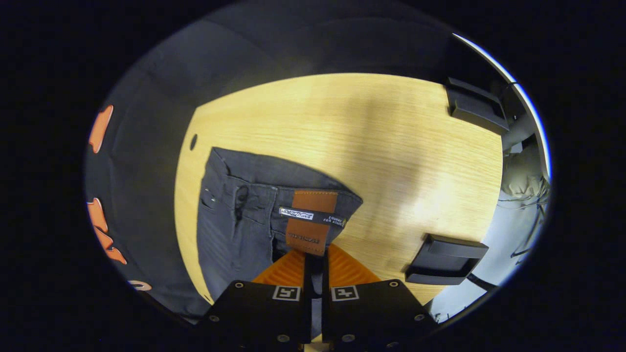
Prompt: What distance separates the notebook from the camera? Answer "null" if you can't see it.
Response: null

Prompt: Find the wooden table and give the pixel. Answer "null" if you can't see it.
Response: (381,147)

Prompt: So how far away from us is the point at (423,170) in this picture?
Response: 13.1 cm

